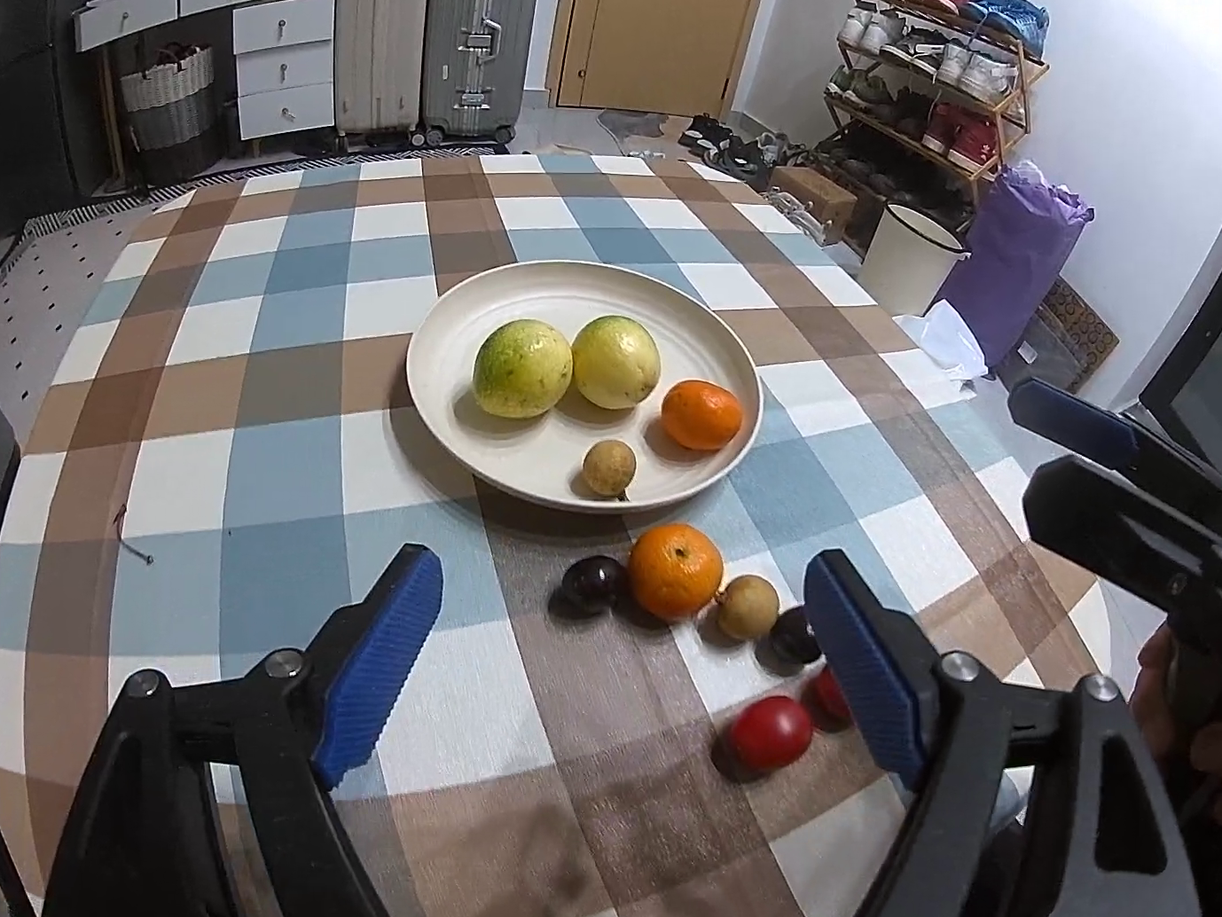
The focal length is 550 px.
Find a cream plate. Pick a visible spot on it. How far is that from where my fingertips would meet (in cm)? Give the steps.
Where the fingertips would meet: at (621, 546), depth ~ 13.1 cm
Cream plate: at (531, 459), depth ~ 26.7 cm
Ahead = object depth - fingertip depth = 26.7 - 13.1 = 13.6 cm
Right of the fingertips ~ -4.5 cm
Down from the fingertips ~ -0.7 cm
Straight-line distance = sqrt(ahead**2 + right**2 + down**2) = sqrt(13.6**2 + (-4.5)**2 + (-0.7)**2) = 14.3 cm
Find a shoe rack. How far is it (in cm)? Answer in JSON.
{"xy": [1014, 123], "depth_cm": 108.5}
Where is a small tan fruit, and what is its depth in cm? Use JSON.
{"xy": [748, 607], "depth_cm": 20.8}
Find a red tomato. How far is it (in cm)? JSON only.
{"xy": [772, 732], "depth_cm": 16.9}
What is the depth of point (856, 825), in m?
0.16
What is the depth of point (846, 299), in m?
0.47
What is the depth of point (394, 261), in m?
0.37
